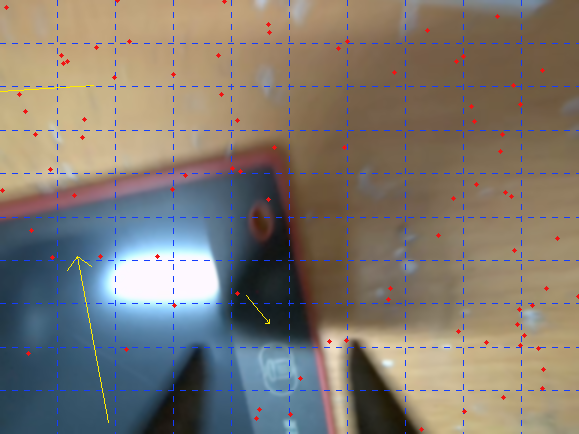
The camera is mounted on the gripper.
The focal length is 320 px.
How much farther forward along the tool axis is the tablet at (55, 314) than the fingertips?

2.0cm

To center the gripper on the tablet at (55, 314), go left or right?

left

